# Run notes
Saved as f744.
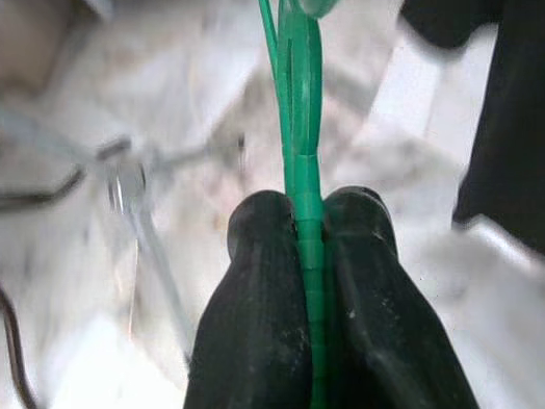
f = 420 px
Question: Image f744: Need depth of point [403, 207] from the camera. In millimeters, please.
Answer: 731 millimetres

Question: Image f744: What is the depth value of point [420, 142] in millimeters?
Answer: 770 millimetres

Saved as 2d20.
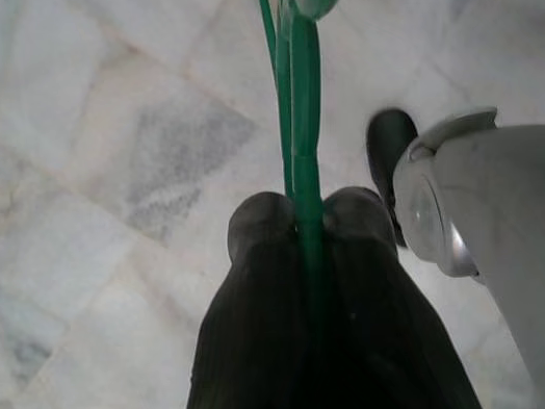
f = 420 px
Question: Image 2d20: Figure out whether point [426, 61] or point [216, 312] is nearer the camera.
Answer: point [216, 312]

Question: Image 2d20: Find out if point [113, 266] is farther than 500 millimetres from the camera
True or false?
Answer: true

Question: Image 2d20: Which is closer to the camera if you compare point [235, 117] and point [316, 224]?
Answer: point [316, 224]

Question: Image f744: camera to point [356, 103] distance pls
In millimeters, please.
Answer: 836 millimetres

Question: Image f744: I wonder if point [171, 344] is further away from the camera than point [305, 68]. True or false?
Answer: true

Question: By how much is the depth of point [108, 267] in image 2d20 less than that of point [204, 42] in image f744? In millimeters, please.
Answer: 327 millimetres

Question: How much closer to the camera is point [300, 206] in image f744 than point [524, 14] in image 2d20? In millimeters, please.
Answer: 421 millimetres

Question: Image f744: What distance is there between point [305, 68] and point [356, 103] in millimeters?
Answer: 782 millimetres

